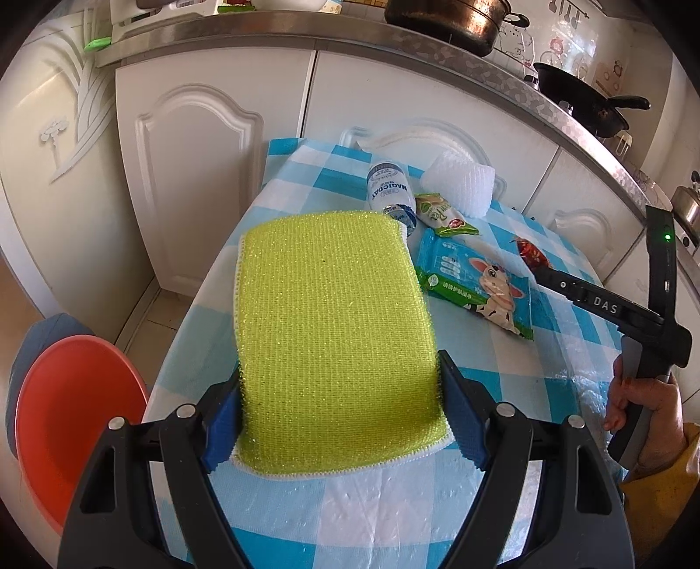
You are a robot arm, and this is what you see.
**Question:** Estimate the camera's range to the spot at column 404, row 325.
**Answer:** approx. 4.3 in

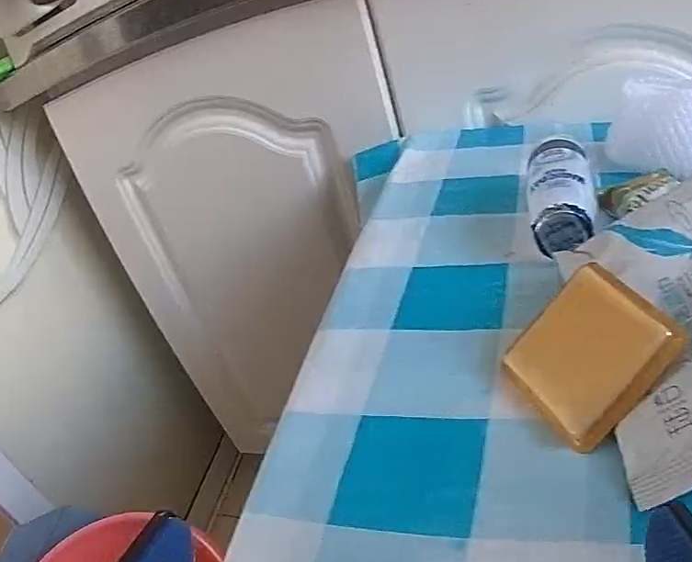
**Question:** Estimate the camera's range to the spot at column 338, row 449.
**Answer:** approx. 9.1 in

